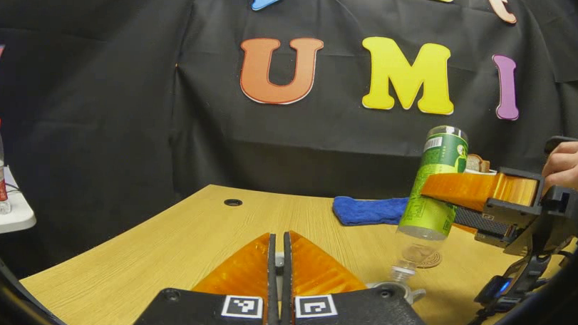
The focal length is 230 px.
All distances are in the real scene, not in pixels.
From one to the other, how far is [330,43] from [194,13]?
25.52 inches

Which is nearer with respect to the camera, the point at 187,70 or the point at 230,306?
the point at 230,306

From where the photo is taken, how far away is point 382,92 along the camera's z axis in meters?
0.680

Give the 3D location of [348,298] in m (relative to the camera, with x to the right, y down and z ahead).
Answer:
(0.024, 0.063, 0.074)

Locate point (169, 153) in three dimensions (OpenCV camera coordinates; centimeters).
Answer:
(-46.1, -3.0, 79.9)

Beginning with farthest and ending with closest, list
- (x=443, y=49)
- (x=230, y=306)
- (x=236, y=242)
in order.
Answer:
(x=443, y=49) → (x=236, y=242) → (x=230, y=306)

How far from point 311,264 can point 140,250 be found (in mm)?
332

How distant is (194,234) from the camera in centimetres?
40.2

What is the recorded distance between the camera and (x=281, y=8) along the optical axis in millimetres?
737

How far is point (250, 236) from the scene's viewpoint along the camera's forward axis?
43.4 cm

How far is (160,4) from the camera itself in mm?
593

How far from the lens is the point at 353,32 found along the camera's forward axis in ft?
2.239

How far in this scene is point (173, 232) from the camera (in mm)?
389

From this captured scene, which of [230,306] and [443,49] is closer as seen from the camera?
[230,306]

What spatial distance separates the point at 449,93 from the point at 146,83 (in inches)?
42.68

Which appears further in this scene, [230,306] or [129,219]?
[129,219]

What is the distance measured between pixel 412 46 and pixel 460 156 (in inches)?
27.18

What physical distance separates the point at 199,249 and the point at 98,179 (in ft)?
1.621

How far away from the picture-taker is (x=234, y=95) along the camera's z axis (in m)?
0.770

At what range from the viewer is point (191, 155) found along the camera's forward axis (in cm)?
81.4

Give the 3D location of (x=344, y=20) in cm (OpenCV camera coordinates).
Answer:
(22.2, -60.2, 68.6)

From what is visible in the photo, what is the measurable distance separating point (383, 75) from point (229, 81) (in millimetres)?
552

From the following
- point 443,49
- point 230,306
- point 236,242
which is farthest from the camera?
point 443,49
